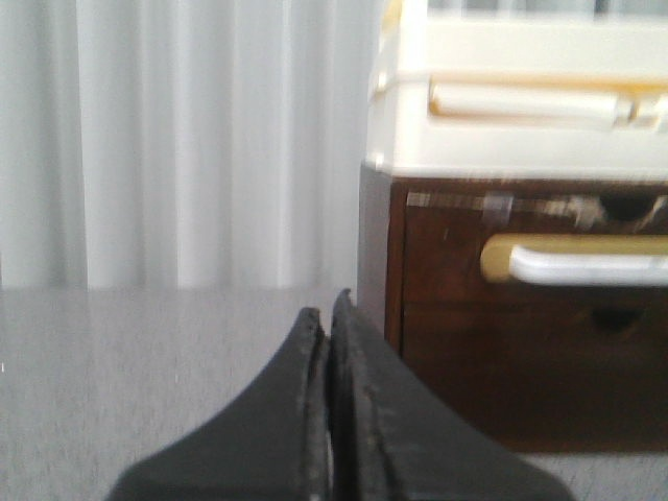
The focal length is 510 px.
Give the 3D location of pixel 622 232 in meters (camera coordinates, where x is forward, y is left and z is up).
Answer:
(0.370, -0.206, -0.004)

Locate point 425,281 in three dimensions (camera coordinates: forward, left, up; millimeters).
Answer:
(377, -67, -40)

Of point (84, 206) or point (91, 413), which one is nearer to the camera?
point (91, 413)

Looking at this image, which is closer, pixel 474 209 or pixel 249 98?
pixel 474 209

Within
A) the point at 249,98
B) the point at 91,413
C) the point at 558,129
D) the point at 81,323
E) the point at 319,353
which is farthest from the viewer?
the point at 249,98

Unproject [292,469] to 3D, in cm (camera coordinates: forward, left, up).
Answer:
(5.7, 0.5, -2.7)

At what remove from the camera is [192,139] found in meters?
0.776

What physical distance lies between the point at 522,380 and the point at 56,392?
0.414 meters

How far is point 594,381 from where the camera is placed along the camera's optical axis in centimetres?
39.1

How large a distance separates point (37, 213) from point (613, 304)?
0.785m

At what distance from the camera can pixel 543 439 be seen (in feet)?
1.308

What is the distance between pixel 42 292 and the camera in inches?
31.53

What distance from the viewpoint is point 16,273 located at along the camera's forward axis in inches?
31.87

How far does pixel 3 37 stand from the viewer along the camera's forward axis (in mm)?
741

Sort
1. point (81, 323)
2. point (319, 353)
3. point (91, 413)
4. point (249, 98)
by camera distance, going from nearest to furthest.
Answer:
point (319, 353) < point (91, 413) < point (81, 323) < point (249, 98)

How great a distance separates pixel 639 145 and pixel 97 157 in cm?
70.4

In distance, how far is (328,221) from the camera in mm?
817

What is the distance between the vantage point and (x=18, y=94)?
0.756 metres

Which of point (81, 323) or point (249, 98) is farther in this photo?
point (249, 98)

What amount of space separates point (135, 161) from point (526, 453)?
65.0 centimetres

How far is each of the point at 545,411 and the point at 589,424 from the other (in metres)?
0.036

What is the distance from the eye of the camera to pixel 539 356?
1.268 ft

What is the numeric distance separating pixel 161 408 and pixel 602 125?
1.390ft
